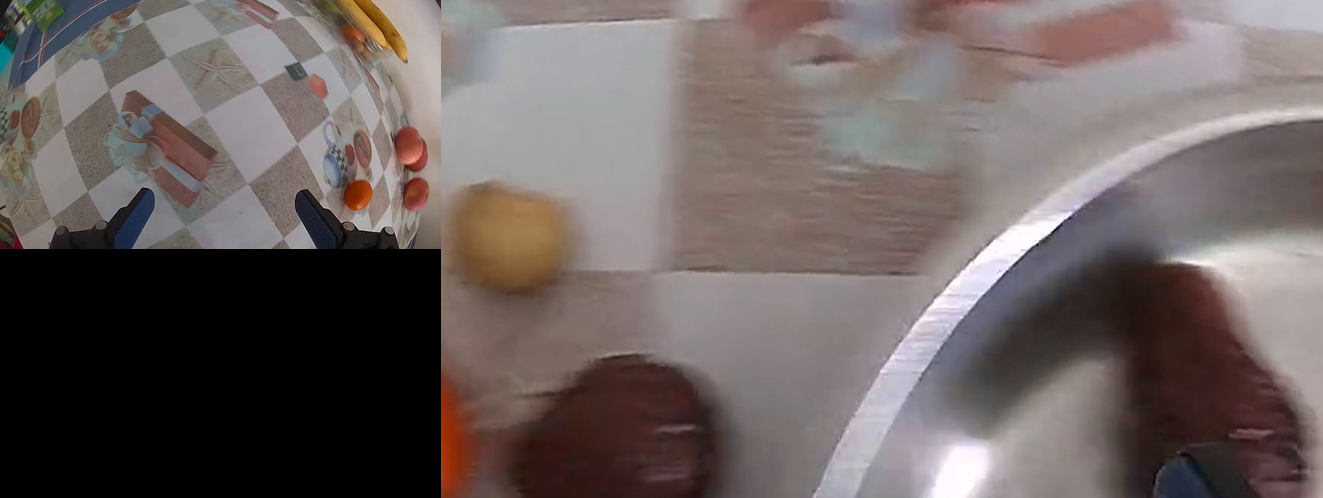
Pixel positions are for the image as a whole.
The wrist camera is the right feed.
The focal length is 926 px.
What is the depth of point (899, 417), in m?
0.16
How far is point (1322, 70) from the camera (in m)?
0.20
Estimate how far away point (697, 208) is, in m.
0.21
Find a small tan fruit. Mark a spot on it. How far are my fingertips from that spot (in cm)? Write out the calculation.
Where the fingertips would meet: at (794, 450), depth ≈ 12.9 cm
Small tan fruit: at (506, 236), depth ≈ 18.6 cm
Ahead = object depth - fingertip depth = 18.6 - 12.9 = 5.7 cm
Right of the fingertips ≈ -6.0 cm
Down from the fingertips ≈ -2.8 cm
Distance = sqrt(ahead^2 + right^2 + down^2) = sqrt(5.7^2 + (-6.0)^2 + (-2.8)^2) = 8.7 cm
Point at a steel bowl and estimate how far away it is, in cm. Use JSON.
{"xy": [869, 412], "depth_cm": 15.5}
